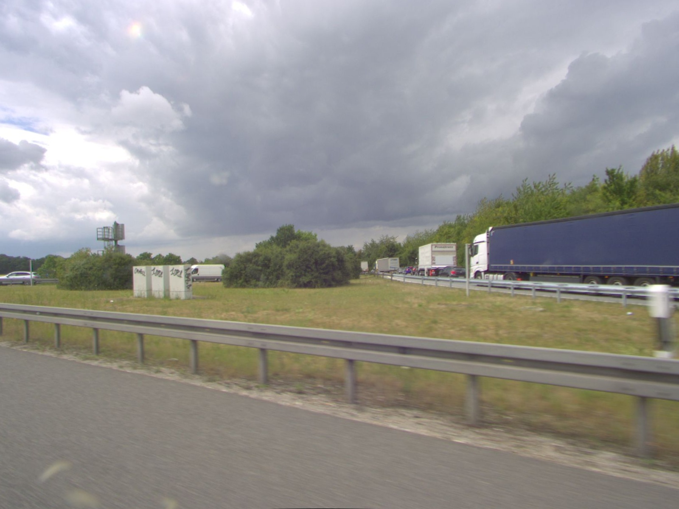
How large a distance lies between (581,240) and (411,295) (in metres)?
9.25

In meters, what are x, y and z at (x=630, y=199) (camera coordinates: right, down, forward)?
(20.69, -3.78, 30.87)

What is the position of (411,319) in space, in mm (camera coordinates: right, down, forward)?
(2110, 1872, 12543)

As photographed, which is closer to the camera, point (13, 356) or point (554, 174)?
point (13, 356)

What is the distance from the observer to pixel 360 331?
10.8m

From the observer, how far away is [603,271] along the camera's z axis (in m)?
21.1

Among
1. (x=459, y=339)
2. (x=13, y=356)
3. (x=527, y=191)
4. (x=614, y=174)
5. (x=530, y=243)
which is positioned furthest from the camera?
(x=527, y=191)

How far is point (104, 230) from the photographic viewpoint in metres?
42.7

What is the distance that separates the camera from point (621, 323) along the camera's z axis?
37.4ft

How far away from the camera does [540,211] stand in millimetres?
35821

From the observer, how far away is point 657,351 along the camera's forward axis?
861 cm

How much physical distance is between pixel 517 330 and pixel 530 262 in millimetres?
16645

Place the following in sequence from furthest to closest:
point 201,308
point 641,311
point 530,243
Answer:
point 530,243 > point 201,308 > point 641,311

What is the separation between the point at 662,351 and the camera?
8.54 meters

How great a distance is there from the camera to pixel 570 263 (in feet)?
75.0

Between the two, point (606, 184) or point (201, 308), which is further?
point (606, 184)

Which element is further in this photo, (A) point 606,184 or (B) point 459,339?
(A) point 606,184

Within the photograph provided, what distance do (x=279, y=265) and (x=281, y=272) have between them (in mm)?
626

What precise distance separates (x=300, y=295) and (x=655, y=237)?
56.0 ft

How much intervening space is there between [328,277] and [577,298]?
639 inches

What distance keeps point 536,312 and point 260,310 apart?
9423 mm

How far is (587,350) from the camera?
8131 millimetres

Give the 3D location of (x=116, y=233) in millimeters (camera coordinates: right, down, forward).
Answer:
(-24291, -2225, 44326)
